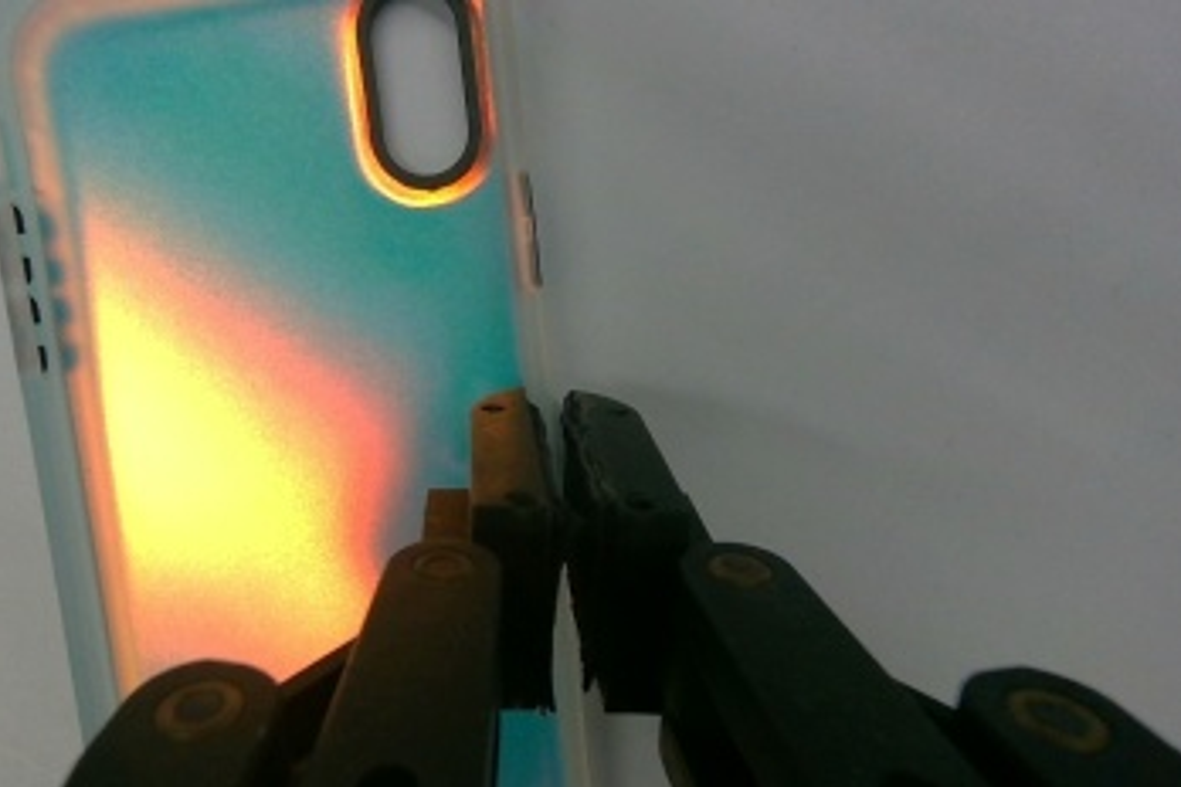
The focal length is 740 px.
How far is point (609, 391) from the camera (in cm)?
11.1
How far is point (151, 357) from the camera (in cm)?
11.1
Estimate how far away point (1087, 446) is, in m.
0.110
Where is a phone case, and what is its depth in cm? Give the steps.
Pixel: (273, 293)
Endpoints: (20, 368), (538, 276)
Apparent size = sqrt((538 - 20)**2 + (368 - 276)**2) = 526 px
Real size ~ 8.0 cm
Distance = focal length * real size / apparent size = 740 * 8.0 / 526 = 11.3 cm
